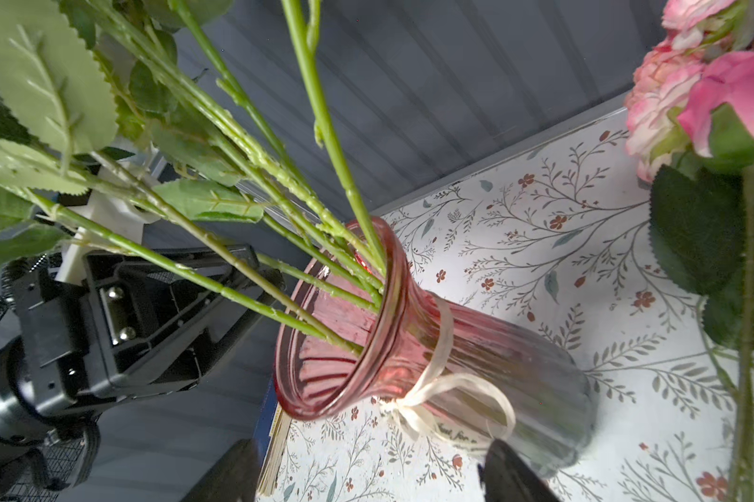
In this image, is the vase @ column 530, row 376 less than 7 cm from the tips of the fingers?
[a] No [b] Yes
[a]
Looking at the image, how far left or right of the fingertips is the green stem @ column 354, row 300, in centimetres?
0.7 cm left
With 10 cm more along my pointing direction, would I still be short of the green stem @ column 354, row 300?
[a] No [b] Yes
[a]
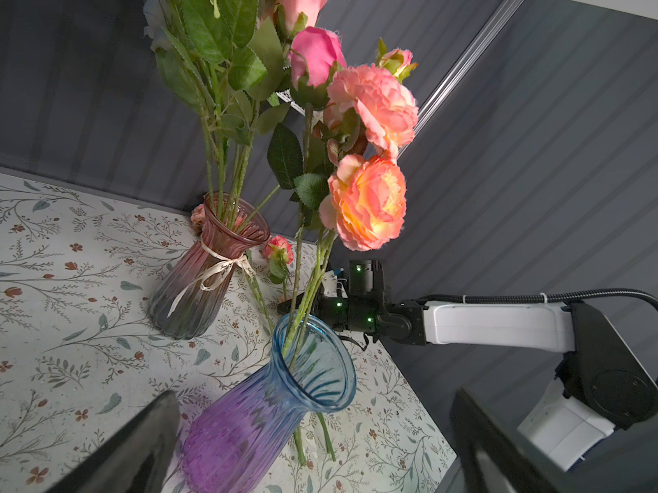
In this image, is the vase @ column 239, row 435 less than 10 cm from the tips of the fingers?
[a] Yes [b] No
[b]
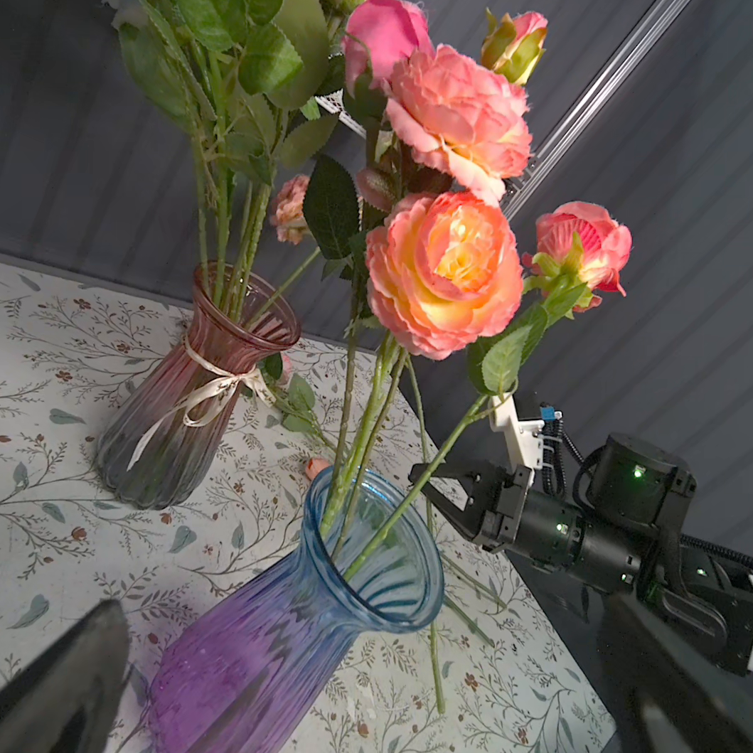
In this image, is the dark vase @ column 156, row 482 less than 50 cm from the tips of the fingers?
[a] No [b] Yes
[b]
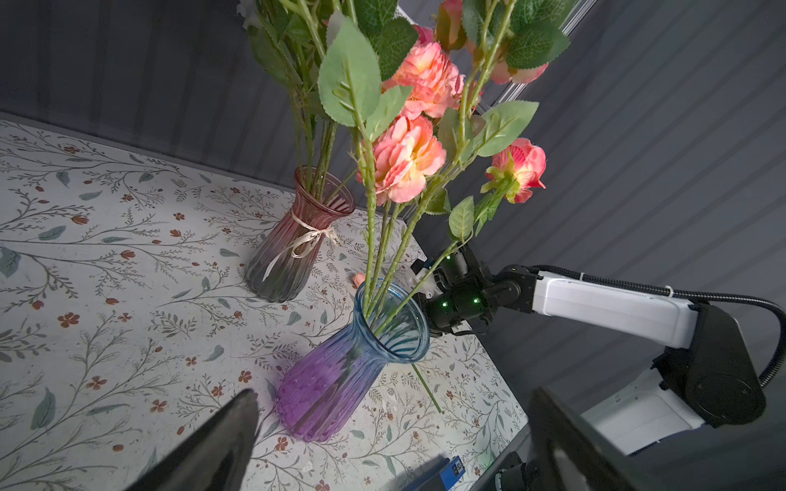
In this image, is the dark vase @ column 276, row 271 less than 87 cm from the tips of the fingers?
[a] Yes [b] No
[a]
